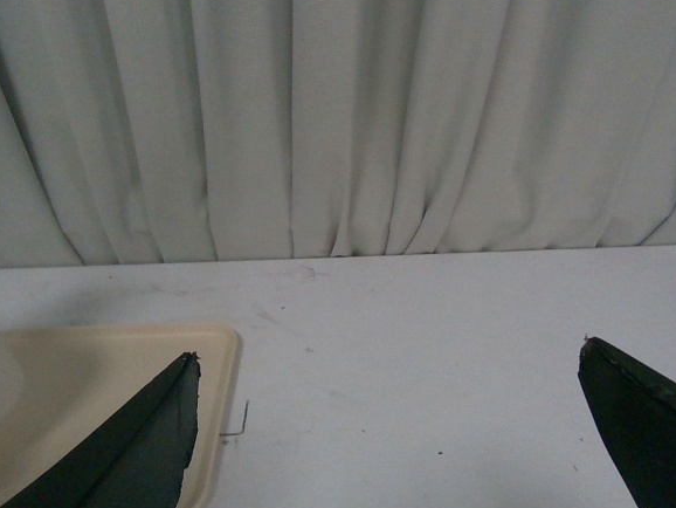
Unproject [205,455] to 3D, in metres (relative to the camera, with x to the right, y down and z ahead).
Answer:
(-0.105, 0.160, 0.367)

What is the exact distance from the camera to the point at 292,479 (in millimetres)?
362

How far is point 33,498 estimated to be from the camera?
62 millimetres

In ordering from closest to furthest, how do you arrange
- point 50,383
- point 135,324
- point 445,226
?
1. point 50,383
2. point 135,324
3. point 445,226

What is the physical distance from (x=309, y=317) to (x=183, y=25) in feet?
1.079

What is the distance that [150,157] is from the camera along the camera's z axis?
511mm

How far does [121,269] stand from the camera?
62.0cm

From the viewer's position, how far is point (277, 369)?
18.27 inches

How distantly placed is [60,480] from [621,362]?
0.315ft

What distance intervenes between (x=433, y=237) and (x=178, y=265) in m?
0.347

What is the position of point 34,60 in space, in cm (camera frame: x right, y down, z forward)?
(-30.6, -19.5, 46.0)

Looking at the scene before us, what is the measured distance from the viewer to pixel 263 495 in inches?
13.79

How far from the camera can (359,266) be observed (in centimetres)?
63.0

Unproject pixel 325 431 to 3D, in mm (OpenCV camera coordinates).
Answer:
(-11, 152, 401)

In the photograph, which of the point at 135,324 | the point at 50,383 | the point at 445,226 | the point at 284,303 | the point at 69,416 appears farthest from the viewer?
the point at 445,226

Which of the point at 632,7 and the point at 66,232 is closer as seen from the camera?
the point at 632,7

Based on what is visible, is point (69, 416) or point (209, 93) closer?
point (69, 416)

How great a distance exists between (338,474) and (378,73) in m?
0.391

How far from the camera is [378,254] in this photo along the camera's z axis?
65.2cm

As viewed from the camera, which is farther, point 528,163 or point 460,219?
point 460,219

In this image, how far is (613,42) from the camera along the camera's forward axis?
477 mm

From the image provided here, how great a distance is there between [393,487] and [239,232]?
0.359 m

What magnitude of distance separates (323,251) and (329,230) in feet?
0.127
